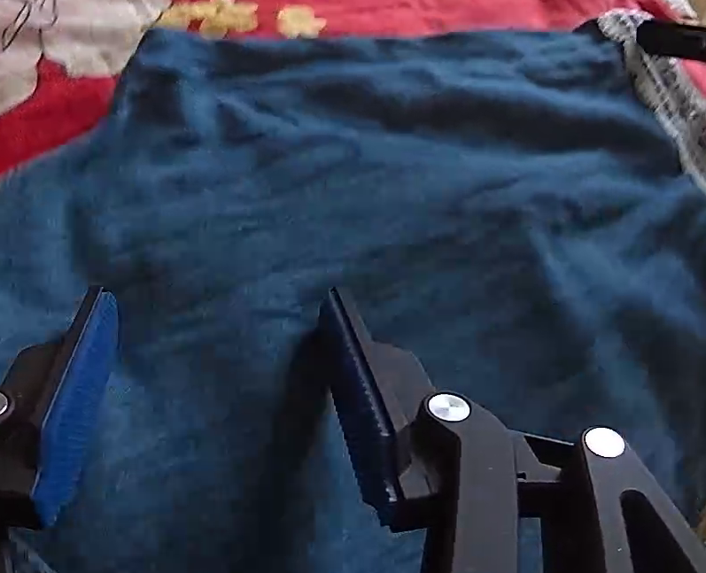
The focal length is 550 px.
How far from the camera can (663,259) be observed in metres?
0.188

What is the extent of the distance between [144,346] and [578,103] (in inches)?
7.62

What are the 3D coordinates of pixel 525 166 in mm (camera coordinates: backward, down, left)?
(-179, -38, -61)

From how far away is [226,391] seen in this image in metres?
0.118

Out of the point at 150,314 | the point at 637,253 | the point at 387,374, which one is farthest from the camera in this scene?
the point at 637,253

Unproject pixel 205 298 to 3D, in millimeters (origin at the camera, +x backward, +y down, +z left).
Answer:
(-123, 3, 34)

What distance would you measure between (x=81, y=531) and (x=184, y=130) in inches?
4.12

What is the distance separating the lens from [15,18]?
0.154 m

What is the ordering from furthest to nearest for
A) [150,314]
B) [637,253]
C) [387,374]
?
[637,253] → [150,314] → [387,374]

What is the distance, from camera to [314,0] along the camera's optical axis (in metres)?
0.212

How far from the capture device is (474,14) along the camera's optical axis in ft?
0.799

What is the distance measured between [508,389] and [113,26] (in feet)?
0.589

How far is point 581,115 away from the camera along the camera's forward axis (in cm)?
20.7

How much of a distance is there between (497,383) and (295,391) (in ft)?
0.185

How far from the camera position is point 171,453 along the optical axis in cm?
10.8

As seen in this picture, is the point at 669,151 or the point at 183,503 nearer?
the point at 183,503

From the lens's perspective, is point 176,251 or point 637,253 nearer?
point 176,251

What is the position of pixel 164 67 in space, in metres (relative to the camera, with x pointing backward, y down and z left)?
(-0.140, -0.062, 0.053)

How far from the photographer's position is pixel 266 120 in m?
0.151

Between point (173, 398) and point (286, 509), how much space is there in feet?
0.115

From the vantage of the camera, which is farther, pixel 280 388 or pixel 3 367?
pixel 280 388

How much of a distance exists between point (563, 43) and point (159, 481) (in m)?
0.236

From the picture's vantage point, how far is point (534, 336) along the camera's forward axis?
15.2cm
